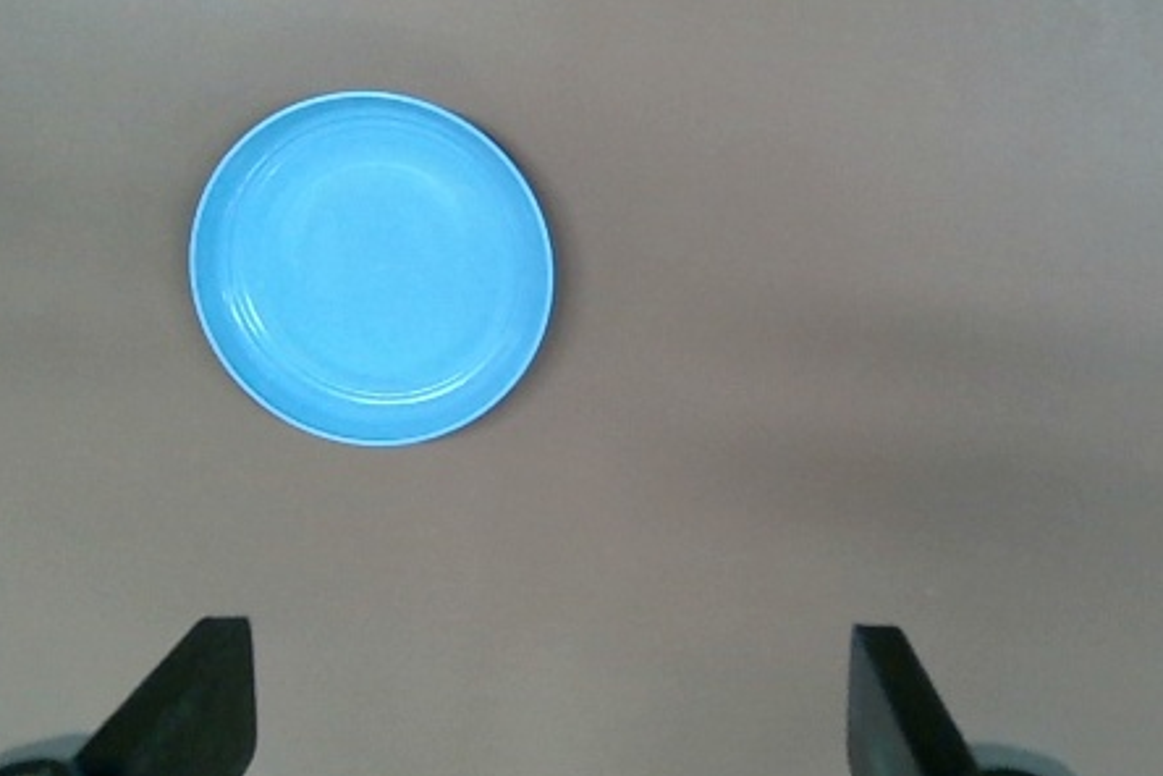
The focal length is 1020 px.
### need width of the light-blue plate at (368, 237)
[millimeters] Just the number.
197

### please estimate depth for the light-blue plate at (368, 237)
[millimeters] Just the number.
562

